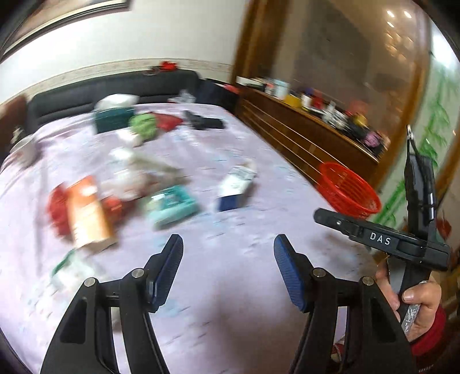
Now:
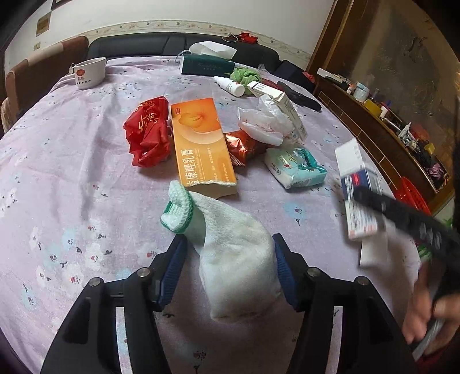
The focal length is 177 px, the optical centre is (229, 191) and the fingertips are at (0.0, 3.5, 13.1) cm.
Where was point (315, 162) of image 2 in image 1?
[186, 195]
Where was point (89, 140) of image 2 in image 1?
[32, 222]
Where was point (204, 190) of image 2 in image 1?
[93, 246]
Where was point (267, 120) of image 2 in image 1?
[124, 182]
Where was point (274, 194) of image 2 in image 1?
[145, 236]
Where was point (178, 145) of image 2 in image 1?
[72, 221]
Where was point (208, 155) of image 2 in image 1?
[88, 223]
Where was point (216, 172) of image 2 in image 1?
[94, 233]
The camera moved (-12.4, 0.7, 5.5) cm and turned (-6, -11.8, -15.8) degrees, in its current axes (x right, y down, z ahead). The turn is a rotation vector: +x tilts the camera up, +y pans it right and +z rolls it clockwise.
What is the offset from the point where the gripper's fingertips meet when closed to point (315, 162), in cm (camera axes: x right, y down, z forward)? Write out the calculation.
Match in image 1: (186, 195)
Lens distortion: too large to triangulate
Estimated depth ≈ 22.0 cm
Right of the camera ≈ 11.8 cm
Down from the camera ≈ -3.9 cm
Offset = (right, down, depth) − fingertips = (11.8, -3.9, 22.0) − (0.0, 3.5, 13.1) = (11.8, -7.4, 8.9) cm
If I closed now, would that point be between the fingertips? no
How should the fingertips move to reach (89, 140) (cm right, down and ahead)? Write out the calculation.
Match in image 1: (32, 222)
Lens distortion: large, but it mostly cancels out here
Corrected for the turn = (32, 222) rotated by (6, 11.8, 15.8) degrees = (100, 159)
Shift in y = 159 − 140 = 19 px
Pixels from centre = 159 − 191 = -32 px
Depth = (focal length × move down − pixels from centre × move ahead) / shift = (177 × 0.7 − (-32) × 5.5) / 19 = (123.9 − (-176)) / 19 = 299.9 / 19 = 15.8 cm
Right of the camera ≈ -16.9 cm
Down from the camera ≈ -6.2 cm
Offset = (right, down, depth) − fingertips = (-16.9, -6.2, 15.8) − (0.0, 3.5, 13.1) = (-16.9, -9.7, 2.7) cm
If I closed now, would that point be between the fingertips? no
